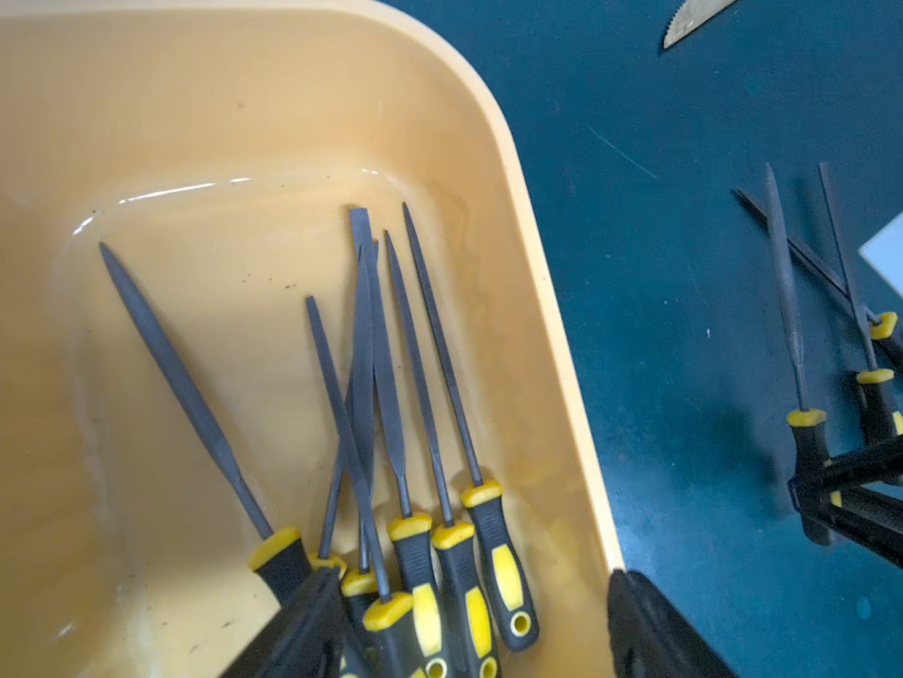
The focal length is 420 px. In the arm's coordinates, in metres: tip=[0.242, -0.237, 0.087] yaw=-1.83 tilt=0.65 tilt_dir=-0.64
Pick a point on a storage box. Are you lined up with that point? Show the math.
Storage box: pixel (87, 98)
Going straight down, the gripper lands at: (435, 526)
Gap right in the image ≈ -0.105 m
Gap up in the image ≈ 0.121 m
Image right, in the arm's axes = (cos(yaw), sin(yaw)) = (cos(-1.83), sin(-1.83)) = (-0.256, -0.967)
Image up, in the arm's axes = (-sin(yaw), cos(yaw)) = (0.967, -0.256)
Move = gap right * image right + gap up * image up = -0.105 * (-0.256, -0.967) + 0.121 * (0.967, -0.256) = (0.144, 0.071) m
New position = tip + move = (0.242, -0.237) + (0.144, 0.071) = (0.386, -0.166) m
Distance to move = sqrt(0.144^2 + 0.071^2) = 0.161 m
Lined up (within 0.02 m)? 0.161 >= 0.02, so no
